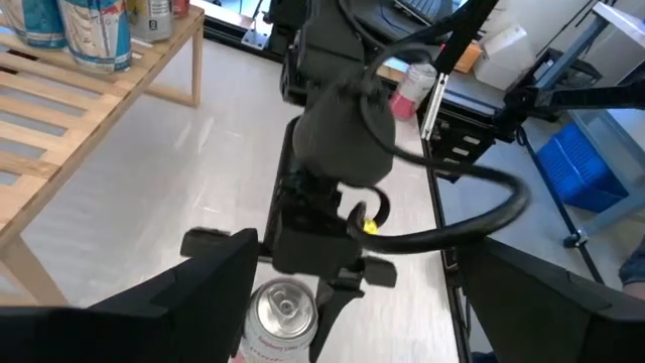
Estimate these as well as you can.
Side offset from my fingertips to the wooden strip at 21,165 (meters)? Answer in JSON. Count right as positive.
Answer: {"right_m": -0.233}
Tell the distance of the fingers tips to the pink-and-white canned beverage at 280,322. (in meters) Answer in JSON.
Answer: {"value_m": 0.183}
With 0.25 m more along my pointing direction, would I still be short of the wooden strip at 21,165? Answer in JSON.
Answer: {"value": false}
